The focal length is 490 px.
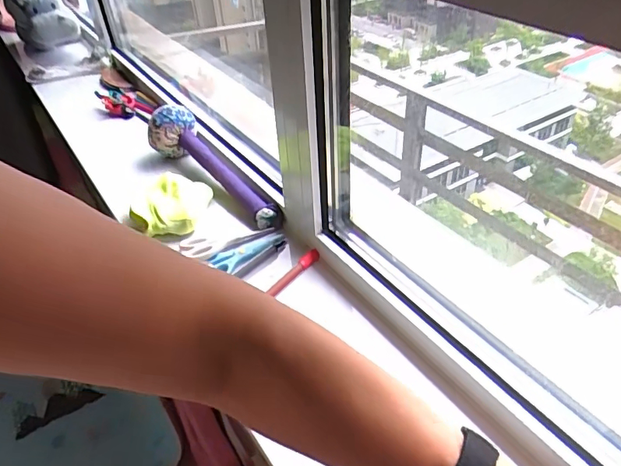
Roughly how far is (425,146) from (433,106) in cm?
13.5

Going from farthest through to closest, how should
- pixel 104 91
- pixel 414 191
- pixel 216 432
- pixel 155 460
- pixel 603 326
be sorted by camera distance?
pixel 414 191, pixel 155 460, pixel 603 326, pixel 104 91, pixel 216 432

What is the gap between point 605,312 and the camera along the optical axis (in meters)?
1.134

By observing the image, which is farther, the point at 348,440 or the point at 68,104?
the point at 68,104

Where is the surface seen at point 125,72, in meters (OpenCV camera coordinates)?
(-0.408, -0.357, 1.120)

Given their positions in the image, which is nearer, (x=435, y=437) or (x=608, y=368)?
(x=435, y=437)

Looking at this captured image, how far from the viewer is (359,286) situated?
56.4 centimetres

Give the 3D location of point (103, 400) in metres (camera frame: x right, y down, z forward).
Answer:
(-0.623, 0.508, 1.527)

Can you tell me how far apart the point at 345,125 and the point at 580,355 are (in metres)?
0.906

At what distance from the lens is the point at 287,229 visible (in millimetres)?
687

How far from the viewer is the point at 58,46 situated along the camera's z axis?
124.3cm

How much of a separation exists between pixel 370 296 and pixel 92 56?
39.13 inches

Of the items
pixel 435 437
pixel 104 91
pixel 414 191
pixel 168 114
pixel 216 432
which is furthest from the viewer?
pixel 414 191

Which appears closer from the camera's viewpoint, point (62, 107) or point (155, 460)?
point (62, 107)

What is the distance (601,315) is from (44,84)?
136.3 cm

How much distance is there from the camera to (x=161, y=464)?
1364 mm

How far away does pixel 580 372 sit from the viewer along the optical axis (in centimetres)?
117.9

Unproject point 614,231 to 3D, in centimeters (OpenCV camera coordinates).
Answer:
(72.3, -0.3, 110.6)

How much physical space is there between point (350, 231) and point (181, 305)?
38.1 centimetres

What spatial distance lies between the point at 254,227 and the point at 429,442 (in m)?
0.432

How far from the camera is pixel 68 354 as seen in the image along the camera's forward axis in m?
0.223

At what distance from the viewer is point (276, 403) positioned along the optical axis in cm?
28.5

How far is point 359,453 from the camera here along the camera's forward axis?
288 mm
